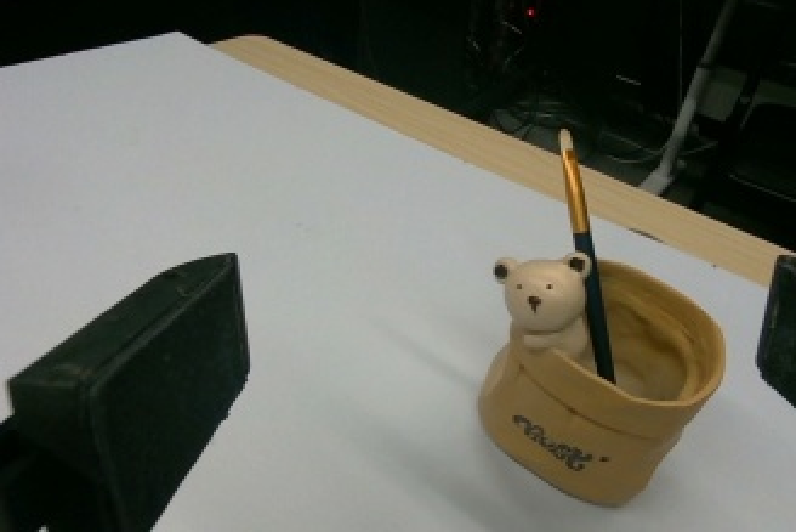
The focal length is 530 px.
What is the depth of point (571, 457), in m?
0.203
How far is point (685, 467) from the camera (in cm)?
23.8
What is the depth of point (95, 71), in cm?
49.4
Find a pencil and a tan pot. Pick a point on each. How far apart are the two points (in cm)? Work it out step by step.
Pencil: at (571, 176), depth ≈ 22.0 cm
Tan pot: at (590, 431), depth ≈ 18.9 cm
Offset across the image ≈ 9.6 cm
Depth offset = 22.0 − 18.9 = 3.1 cm
Straight-line distance = √(offset across the image² + depth offset²) = √(9.6² + 3.1²) = 10.1 cm
